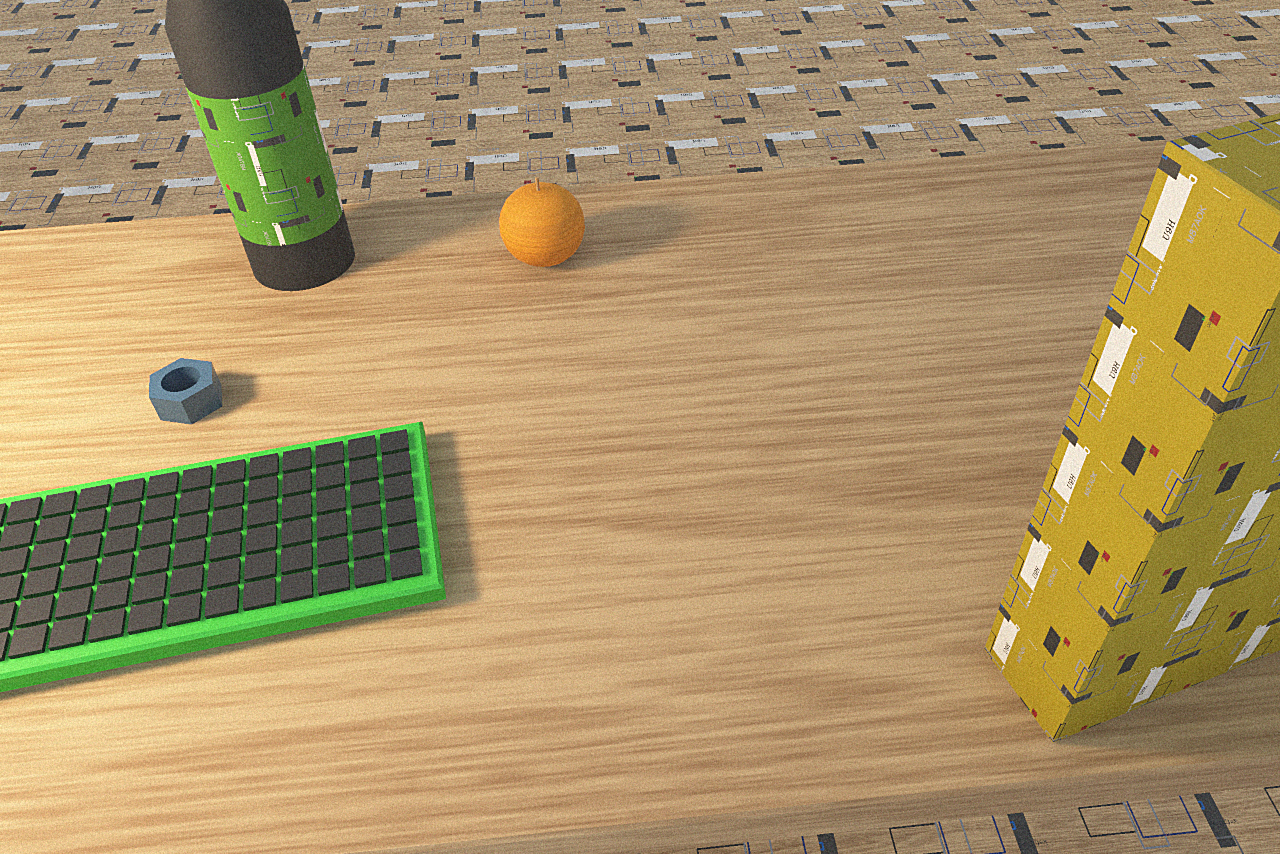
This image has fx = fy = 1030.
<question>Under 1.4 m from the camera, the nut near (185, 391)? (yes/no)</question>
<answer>Yes.</answer>
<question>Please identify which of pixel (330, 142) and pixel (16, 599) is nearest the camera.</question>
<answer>Pixel (16, 599).</answer>
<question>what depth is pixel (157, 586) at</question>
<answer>0.541 m.</answer>
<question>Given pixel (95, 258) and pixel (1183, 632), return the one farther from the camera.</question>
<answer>Pixel (95, 258).</answer>
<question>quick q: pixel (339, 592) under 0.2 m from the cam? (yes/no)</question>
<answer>No.</answer>
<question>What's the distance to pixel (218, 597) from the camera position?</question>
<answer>0.535 m.</answer>
